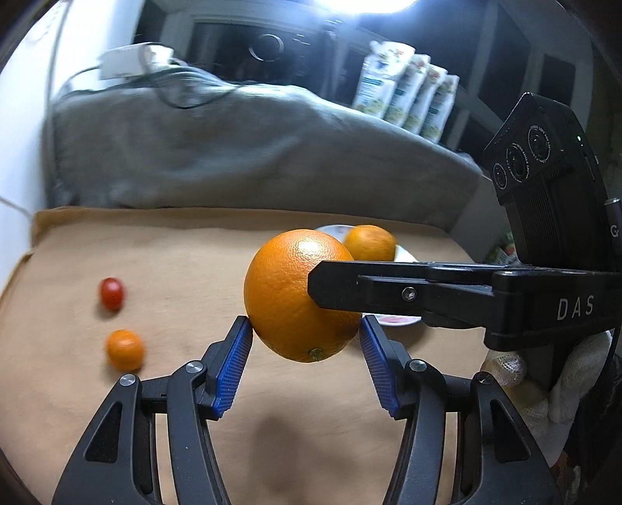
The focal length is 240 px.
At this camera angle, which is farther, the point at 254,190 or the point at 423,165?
the point at 423,165

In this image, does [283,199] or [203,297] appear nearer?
[203,297]

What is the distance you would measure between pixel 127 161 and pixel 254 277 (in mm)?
285

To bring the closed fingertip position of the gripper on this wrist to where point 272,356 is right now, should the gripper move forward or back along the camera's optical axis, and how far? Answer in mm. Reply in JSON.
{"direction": "forward", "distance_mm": 67}

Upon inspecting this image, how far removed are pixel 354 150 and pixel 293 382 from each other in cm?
30.7

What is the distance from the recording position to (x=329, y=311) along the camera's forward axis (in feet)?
0.32

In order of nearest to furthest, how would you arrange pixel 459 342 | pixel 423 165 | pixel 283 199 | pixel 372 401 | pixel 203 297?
pixel 372 401 < pixel 203 297 < pixel 459 342 < pixel 283 199 < pixel 423 165

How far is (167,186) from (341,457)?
1.145 feet

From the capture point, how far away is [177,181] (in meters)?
0.26

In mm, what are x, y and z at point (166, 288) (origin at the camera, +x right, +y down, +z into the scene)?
(-147, 31, 219)

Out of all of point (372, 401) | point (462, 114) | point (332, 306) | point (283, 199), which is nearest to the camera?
point (332, 306)

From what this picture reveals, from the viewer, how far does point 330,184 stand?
0.35 meters

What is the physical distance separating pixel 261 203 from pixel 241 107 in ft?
0.45

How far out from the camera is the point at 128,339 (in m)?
0.14

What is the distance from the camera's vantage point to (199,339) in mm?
190

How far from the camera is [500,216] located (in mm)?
551

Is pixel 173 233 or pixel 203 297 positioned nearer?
pixel 203 297

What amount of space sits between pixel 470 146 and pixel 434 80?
113.5 cm

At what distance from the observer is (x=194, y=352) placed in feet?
0.59

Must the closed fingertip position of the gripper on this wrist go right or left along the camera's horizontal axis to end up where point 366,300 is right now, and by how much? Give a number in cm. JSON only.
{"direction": "right", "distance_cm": 2.0}

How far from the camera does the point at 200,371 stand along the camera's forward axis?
0.07 m

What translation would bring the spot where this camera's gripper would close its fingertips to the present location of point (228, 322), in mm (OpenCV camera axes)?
(-74, 26, 82)

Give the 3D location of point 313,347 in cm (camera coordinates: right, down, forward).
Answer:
(0.3, 3.8, 9.8)

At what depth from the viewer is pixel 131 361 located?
13.7 cm

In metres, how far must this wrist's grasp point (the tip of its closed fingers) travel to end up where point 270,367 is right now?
0.09

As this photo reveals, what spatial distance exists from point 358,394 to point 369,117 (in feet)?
1.17

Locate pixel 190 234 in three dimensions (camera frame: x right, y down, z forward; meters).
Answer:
(-0.153, -0.032, 0.288)
